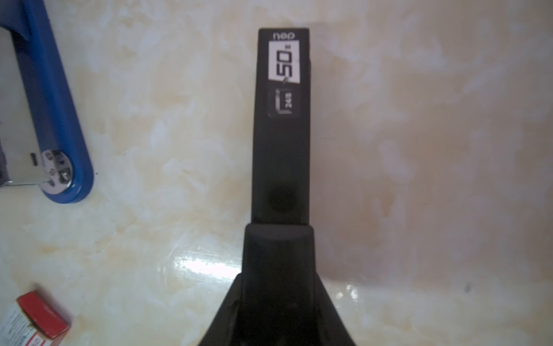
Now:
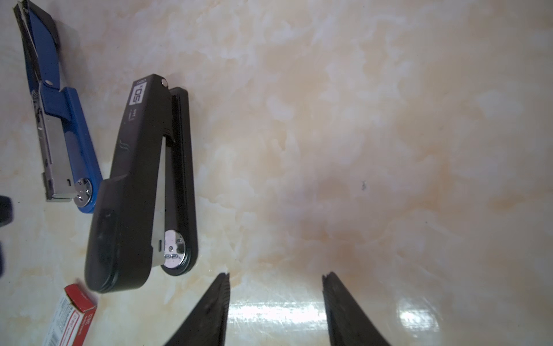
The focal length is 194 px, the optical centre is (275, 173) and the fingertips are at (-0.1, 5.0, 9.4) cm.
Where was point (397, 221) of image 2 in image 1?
[490, 333]
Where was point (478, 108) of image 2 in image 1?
out of view
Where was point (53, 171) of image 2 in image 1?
[5, 138]
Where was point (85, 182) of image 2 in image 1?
[56, 156]
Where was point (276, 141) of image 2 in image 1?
[379, 201]
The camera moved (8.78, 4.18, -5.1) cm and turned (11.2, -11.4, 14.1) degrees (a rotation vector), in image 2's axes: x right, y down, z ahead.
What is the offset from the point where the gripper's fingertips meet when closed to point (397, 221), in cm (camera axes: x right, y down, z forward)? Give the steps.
Same point in image 1: (490, 333)
Lens distortion: small
Without the rotation = (490, 333) rotated by (-11.2, 11.4, -14.1) degrees = (749, 389)
Shift in x = 749 - 397 = 352 px
Pixels from centre = 749 - 275 = 474 px
Depth = (focal length × move right - pixels from centre × move ahead) / shift = (194 × 8.78 - 474 × (-5.1)) / 352 = (1703.32 - (-2417.4)) / 352 = 4120.72 / 352 = 11.7 cm
Right of the camera ≈ 7.4 cm
Down from the camera ≈ 2.7 cm
From the fingertips = (right, down, depth) - fingertips = (7.4, 2.7, 11.7) - (-0.1, 5.0, 9.4) = (7.5, -2.3, 2.3) cm
If I closed now, would that point be between the fingertips? no
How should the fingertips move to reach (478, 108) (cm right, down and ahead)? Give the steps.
Same point in image 1: out of view, so can't triangulate
Depth ≈ 11.2 cm
Right of the camera ≈ 11.8 cm
Down from the camera ≈ -3.5 cm
From the fingertips = (right, down, depth) - fingertips = (11.8, -3.5, 11.2) - (-0.1, 5.0, 9.4) = (11.9, -8.5, 1.8) cm
If I closed now, would that point be between the fingertips? no
